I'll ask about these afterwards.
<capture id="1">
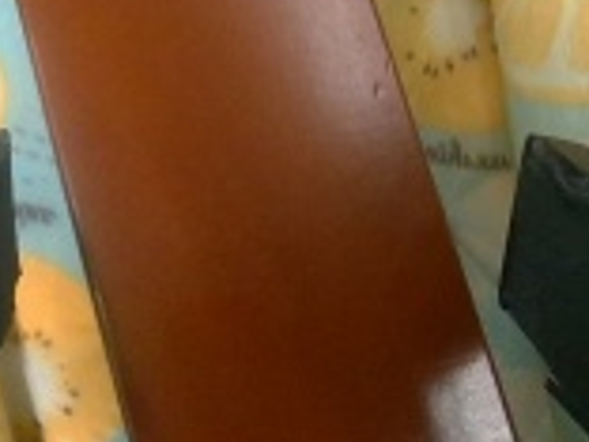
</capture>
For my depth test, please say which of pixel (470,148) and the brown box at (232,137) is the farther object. Pixel (470,148)
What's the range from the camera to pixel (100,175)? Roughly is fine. About 4 inches
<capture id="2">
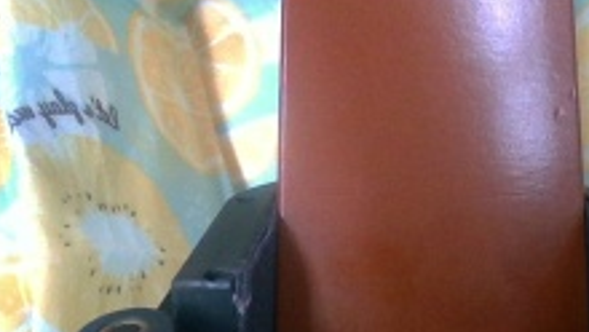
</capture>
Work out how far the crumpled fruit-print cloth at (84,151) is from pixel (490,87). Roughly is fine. About 4 inches
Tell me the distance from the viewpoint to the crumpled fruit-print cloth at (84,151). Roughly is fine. About 5 inches
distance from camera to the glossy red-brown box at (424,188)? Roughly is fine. About 3 inches
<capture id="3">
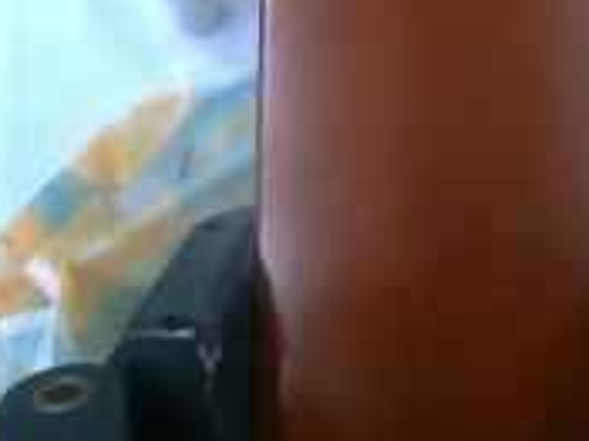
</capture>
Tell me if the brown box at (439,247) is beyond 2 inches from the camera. Yes
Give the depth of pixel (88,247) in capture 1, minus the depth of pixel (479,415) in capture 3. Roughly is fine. 1 inch
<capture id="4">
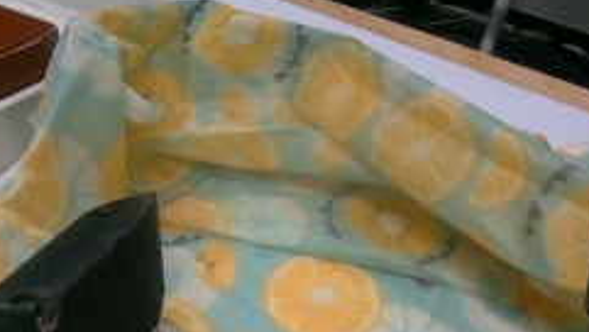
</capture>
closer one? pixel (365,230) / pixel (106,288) Pixel (106,288)
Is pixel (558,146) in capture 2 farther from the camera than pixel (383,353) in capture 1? No
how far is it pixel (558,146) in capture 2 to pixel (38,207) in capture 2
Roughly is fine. About 4 inches
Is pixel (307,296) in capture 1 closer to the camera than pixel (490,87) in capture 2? No
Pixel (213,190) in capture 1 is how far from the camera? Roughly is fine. About 4 inches
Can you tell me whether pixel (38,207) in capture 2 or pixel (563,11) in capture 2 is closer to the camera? Pixel (563,11) in capture 2
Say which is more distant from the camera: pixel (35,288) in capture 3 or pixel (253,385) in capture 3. Pixel (35,288) in capture 3
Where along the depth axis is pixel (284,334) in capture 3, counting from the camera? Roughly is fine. About 3 inches
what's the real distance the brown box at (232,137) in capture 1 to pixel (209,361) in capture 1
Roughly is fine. About 1 inch
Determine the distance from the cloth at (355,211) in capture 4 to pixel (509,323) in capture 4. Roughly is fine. About 3 inches
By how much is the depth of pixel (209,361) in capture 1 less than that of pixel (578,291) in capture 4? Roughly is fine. 3 inches
